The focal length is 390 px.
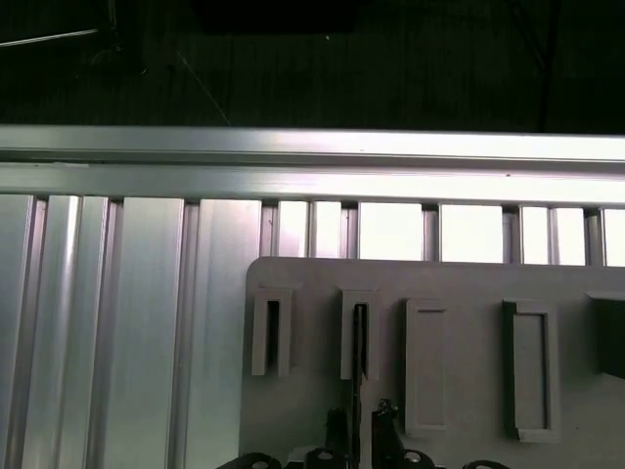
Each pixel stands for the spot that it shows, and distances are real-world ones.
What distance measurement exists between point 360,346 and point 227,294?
0.221 feet

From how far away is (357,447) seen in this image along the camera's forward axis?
144 millimetres

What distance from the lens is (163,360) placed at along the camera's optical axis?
7.20 inches

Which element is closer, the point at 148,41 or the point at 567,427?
the point at 567,427

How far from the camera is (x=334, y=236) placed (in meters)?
0.19

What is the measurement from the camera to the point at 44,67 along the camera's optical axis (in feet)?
3.31

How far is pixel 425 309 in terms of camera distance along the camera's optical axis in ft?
0.56

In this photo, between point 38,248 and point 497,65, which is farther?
point 497,65

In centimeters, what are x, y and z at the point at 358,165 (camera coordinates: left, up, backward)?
(-2.3, 3.4, -19.4)

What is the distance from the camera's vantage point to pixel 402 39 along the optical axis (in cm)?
99.8

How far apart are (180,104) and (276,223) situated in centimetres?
91.7

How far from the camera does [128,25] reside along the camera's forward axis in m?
1.01

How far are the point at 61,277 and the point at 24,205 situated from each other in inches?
1.59

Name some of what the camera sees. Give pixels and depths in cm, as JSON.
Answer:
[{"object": "stick", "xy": [359, 338], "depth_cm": 16.5}]

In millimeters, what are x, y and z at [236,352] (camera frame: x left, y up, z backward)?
(36, -56, -183)

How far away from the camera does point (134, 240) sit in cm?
18.7

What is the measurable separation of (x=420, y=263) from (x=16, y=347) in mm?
196

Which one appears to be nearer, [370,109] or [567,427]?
[567,427]
